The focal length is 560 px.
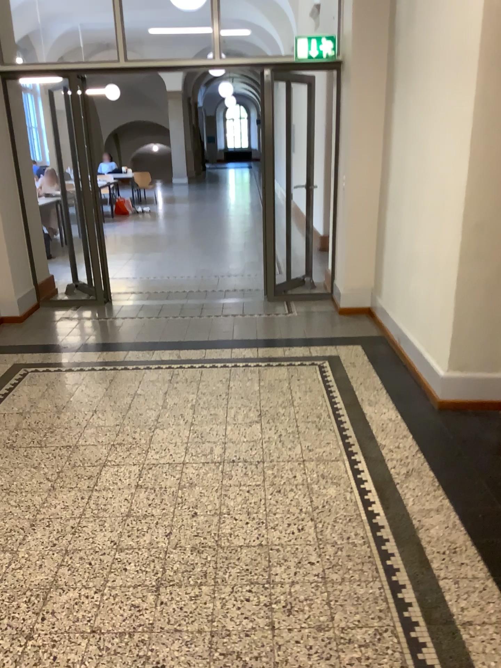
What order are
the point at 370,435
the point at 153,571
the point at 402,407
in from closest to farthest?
the point at 153,571
the point at 370,435
the point at 402,407

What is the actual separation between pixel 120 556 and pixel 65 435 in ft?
3.54

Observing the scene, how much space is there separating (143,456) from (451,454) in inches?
61.6

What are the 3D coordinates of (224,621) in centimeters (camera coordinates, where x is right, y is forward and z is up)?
(-8, 187, -99)

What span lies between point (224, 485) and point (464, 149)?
207 centimetres

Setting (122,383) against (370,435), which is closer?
(370,435)

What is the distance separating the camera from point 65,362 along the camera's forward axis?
4.11 meters

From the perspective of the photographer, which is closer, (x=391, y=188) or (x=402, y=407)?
(x=402, y=407)

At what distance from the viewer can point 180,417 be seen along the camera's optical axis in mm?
3266

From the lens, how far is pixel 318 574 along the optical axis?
6.74 ft

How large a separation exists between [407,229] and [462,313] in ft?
3.50

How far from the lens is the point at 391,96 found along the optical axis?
14.6ft

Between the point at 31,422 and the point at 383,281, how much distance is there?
3.01m

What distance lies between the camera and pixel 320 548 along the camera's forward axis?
2188 millimetres

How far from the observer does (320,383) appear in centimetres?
368

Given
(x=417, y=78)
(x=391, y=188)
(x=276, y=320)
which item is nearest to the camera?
(x=417, y=78)

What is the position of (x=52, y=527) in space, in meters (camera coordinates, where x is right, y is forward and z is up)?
(-0.83, 2.34, -0.85)

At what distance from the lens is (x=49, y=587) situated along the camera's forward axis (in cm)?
203

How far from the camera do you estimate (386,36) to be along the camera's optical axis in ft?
14.5

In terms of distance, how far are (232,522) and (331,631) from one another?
0.66 m

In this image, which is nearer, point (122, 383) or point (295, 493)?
point (295, 493)

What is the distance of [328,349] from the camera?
4273 mm

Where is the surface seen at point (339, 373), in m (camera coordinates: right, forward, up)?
(0.62, 3.84, -0.32)
